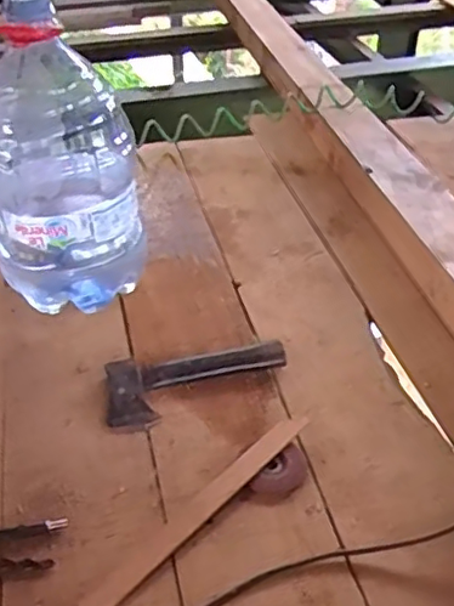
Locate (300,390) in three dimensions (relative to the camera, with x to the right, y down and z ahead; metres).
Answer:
(0.106, 0.127, 1.028)

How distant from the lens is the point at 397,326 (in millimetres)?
1169

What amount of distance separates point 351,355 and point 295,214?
0.420 m

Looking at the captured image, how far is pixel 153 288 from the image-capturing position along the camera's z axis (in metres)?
1.195

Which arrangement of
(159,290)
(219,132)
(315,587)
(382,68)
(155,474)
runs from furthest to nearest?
(382,68), (219,132), (159,290), (155,474), (315,587)

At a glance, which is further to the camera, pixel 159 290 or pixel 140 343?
pixel 159 290

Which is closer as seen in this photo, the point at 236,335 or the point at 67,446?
the point at 67,446

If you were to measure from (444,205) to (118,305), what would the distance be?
0.591 metres

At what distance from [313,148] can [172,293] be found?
1.878 feet

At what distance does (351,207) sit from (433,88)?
0.880m

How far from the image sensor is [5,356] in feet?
3.508

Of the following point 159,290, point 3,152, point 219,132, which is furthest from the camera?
point 219,132

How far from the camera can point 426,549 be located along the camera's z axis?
0.808m

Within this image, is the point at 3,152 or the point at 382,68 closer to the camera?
the point at 3,152

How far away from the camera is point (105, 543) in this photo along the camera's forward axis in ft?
2.675

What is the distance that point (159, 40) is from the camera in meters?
2.326

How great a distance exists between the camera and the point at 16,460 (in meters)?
0.916

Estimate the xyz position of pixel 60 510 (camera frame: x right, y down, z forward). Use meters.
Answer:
(-0.200, 0.249, 0.839)

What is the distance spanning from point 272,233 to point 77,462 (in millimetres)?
612

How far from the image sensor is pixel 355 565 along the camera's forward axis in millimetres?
794

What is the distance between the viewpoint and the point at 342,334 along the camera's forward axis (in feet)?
3.679

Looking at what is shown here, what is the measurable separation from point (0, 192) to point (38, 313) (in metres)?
0.204

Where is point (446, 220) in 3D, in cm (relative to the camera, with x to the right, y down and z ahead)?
(36.9, -13.9, 121.0)
